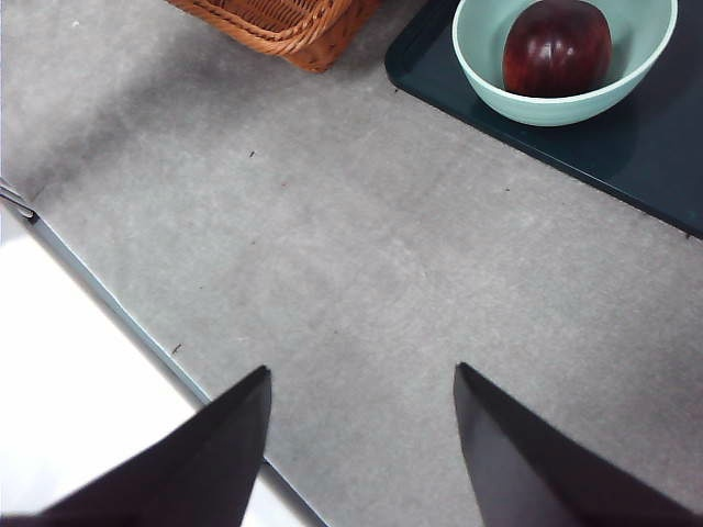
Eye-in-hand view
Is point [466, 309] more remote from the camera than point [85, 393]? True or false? false
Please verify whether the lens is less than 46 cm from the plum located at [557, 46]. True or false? true
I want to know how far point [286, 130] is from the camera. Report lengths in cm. 38.9 cm
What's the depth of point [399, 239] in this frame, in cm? 32.8 cm
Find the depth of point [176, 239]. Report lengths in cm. 38.3 cm
